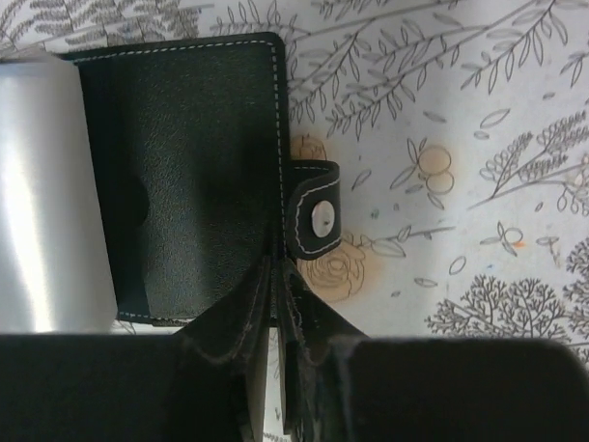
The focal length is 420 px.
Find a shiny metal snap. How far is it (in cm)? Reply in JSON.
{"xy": [323, 220], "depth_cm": 13.0}
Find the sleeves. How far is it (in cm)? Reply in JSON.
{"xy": [7, 191], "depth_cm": 14.1}
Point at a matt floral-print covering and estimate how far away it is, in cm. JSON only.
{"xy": [538, 124], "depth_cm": 12.9}
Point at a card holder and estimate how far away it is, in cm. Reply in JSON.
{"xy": [190, 152], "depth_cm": 14.8}
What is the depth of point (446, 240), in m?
0.143
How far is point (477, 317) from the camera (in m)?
0.148
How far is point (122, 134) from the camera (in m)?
0.152
